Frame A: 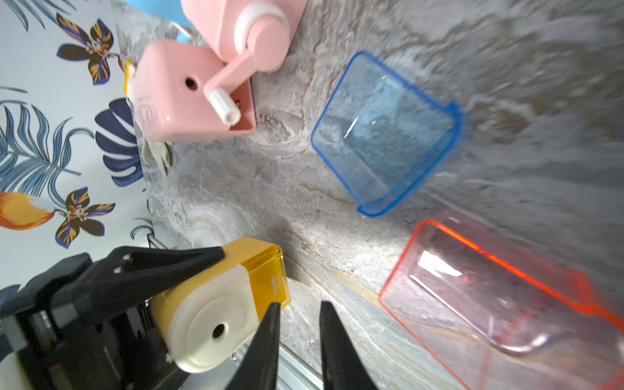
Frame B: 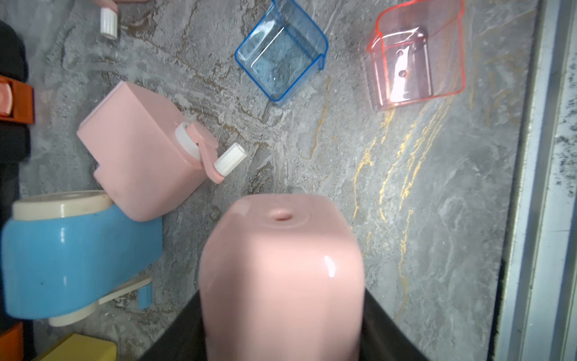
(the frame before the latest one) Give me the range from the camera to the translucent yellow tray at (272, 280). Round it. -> Approximately 17 centimeters
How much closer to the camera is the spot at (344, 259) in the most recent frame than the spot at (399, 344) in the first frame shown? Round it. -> 7 centimeters
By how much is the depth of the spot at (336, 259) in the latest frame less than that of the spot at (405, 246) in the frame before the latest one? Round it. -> 6 centimeters
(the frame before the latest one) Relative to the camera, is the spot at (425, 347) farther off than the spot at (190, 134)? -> Nope
